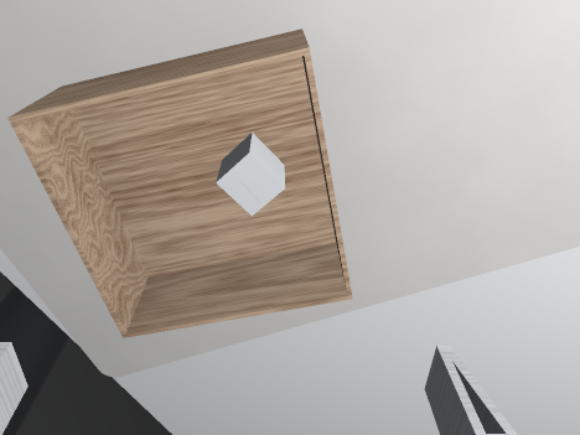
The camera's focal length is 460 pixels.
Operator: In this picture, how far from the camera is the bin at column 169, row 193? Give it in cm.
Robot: I'd estimate 25.8 cm.
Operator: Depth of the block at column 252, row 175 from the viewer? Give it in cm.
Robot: 22.2 cm from the camera.
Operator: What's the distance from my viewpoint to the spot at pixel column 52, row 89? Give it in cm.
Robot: I'd estimate 23.2 cm.
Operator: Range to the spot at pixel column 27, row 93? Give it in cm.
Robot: About 23.3 cm from the camera.
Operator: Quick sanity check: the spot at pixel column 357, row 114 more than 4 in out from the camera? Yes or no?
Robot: Yes
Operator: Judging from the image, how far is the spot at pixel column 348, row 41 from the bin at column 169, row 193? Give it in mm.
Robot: Somewhere around 124 mm.
